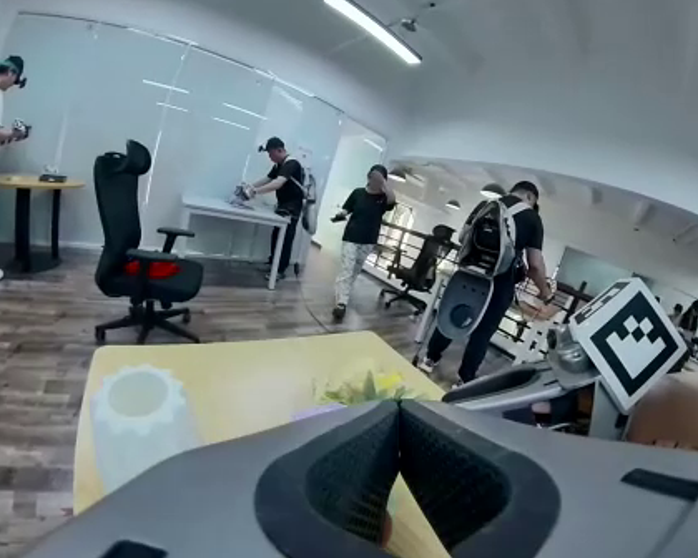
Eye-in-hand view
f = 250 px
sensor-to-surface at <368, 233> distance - 2.70 metres
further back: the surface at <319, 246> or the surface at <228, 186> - the surface at <319, 246>
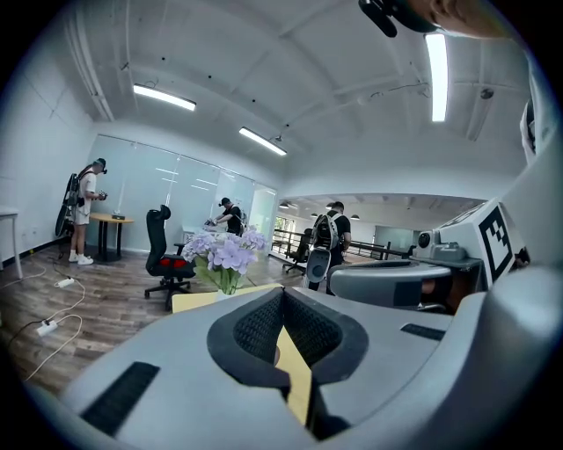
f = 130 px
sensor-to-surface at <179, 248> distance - 1.64 metres
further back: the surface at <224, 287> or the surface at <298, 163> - the surface at <298, 163>
